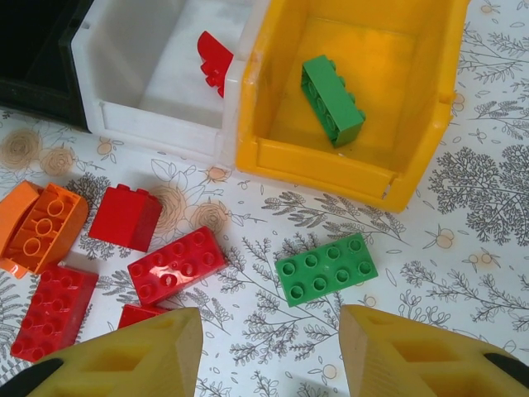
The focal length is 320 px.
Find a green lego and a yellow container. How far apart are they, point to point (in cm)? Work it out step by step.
Green lego: pixel (339, 265), depth ≈ 21.7 cm
Yellow container: pixel (393, 49), depth ≈ 28.0 cm
Offset across the image ≈ 18.6 cm
Depth offset = 28.0 − 21.7 = 6.3 cm
Distance = √(offset across the image² + depth offset²) = √(18.6² + 6.3²) = 19.6 cm
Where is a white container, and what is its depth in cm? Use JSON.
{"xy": [147, 95], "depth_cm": 28.6}
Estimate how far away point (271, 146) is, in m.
0.216
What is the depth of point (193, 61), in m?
0.292
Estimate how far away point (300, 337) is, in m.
0.225
